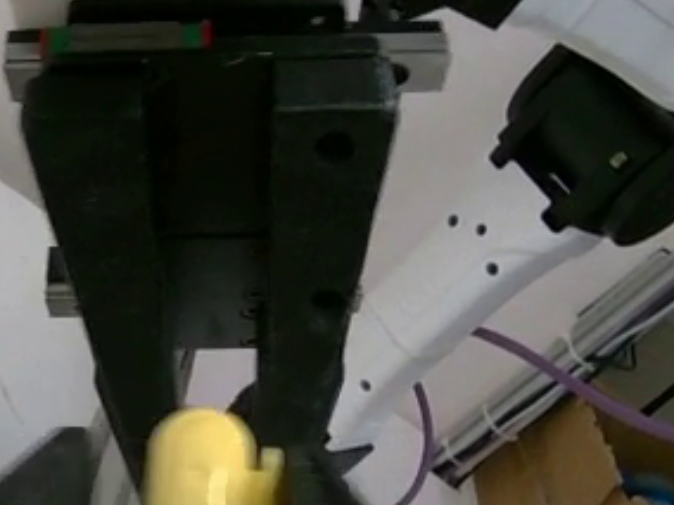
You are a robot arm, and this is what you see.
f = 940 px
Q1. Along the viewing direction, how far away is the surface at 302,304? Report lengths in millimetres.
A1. ~178 millimetres

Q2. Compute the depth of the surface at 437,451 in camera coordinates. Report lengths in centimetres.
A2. ~95.1 centimetres

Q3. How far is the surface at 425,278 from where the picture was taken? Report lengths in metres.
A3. ~0.525 metres

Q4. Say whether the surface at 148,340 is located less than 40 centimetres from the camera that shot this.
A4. Yes

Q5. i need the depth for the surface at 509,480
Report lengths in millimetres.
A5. ~920 millimetres

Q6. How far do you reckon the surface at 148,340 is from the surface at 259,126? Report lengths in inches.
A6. ~1.8 inches

